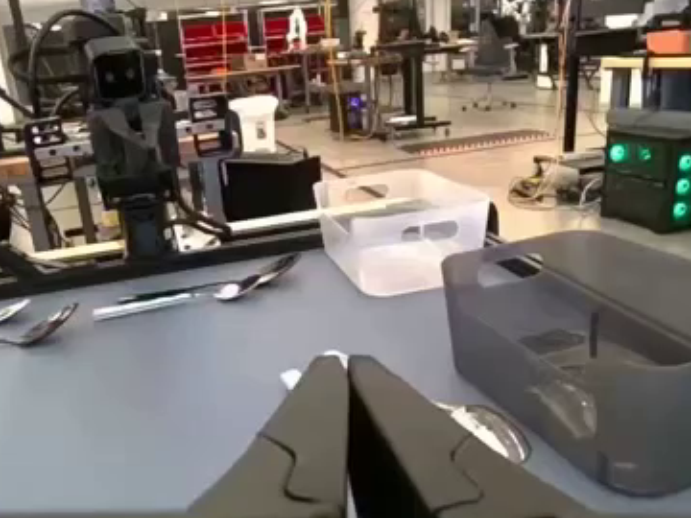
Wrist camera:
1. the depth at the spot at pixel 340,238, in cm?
67.2 cm
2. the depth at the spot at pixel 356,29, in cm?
463.6 cm
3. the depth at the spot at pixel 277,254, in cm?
77.2 cm
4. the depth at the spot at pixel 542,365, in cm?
37.9 cm
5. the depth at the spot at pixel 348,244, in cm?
63.8 cm
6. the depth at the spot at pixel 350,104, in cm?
474.0 cm
